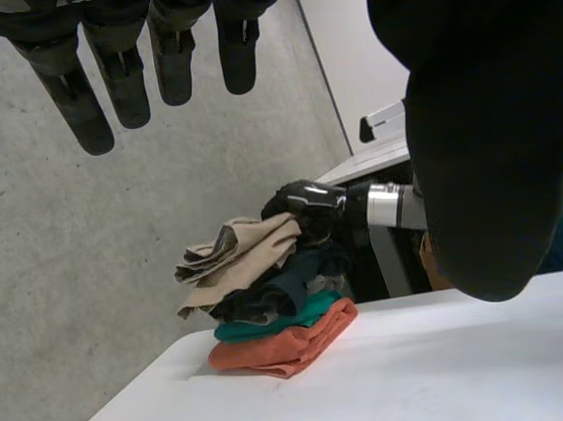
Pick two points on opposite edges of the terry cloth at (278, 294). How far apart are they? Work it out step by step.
Real size ≈ 20.3 cm
Opposite edges: (237, 320), (346, 253)
Size in pixels = √((346 − 237)² + (320 − 253)²) = 128 px
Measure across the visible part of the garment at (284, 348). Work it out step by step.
Real size ≈ 21.3 cm
Opposite edges: (228, 369), (347, 326)
Size in pixels = √((347 − 228)² + (369 − 326)²) = 127 px
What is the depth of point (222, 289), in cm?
55.8
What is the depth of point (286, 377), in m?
0.584
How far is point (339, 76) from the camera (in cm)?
236.7
